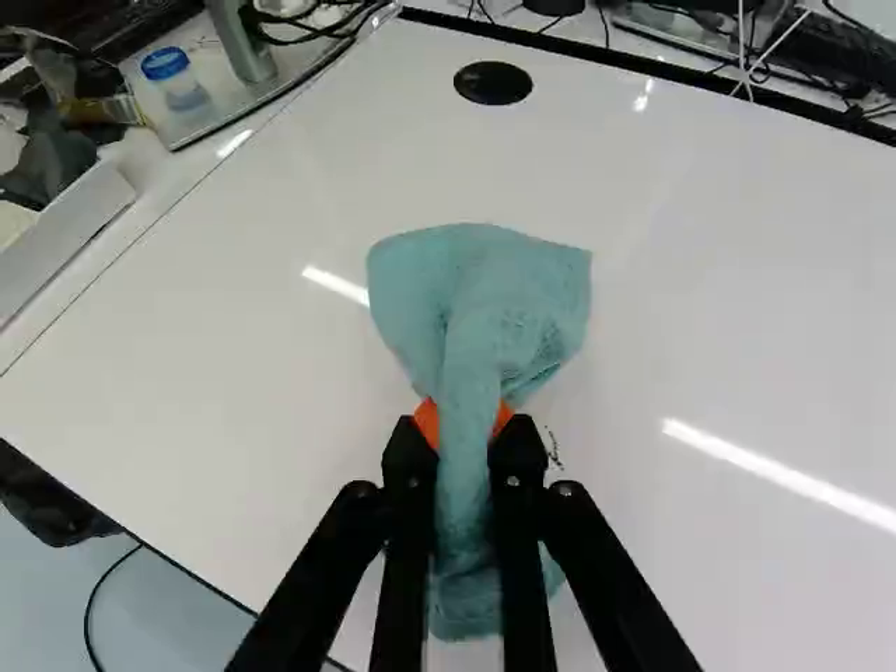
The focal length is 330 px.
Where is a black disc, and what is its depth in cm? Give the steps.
Position in the image: (493, 83)
Endpoints: (454, 83), (532, 83)
Apparent size = 532 - 454 = 78 px
Actual size ≈ 8.8 cm
Depth = focal length × actual size / apparent size = 330 × 8.8 / 78 = 37.2 cm
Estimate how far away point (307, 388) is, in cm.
22.1
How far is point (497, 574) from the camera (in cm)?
11.6
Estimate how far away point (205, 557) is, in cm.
17.8
